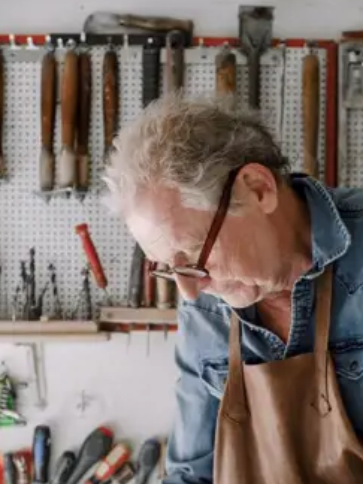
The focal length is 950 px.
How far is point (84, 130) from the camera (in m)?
2.662
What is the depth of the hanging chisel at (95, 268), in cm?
268.6
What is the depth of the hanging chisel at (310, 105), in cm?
266.8
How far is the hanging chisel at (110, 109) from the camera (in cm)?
265.2
